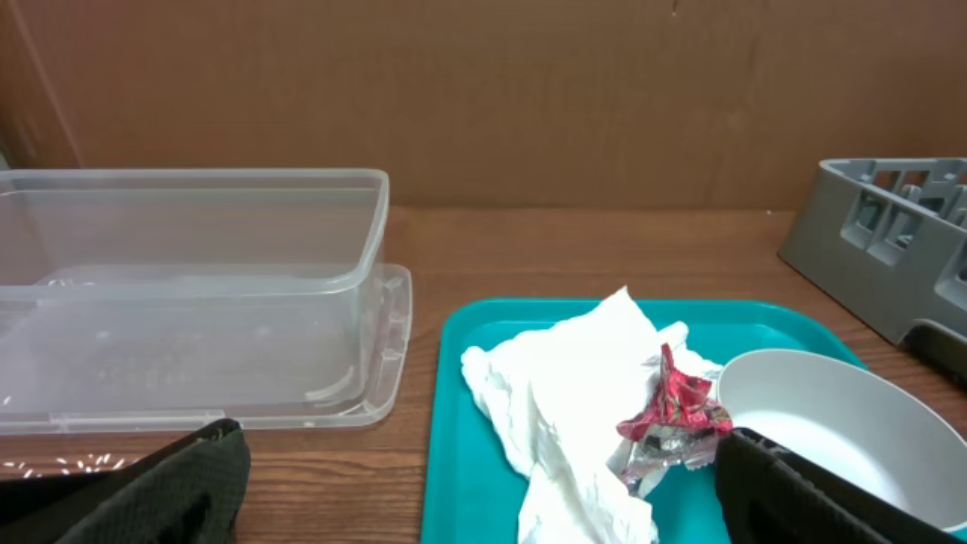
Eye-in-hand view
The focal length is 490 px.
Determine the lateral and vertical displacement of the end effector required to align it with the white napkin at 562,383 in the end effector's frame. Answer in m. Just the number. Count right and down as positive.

[0.049, 0.128]

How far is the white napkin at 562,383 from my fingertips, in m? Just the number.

0.227

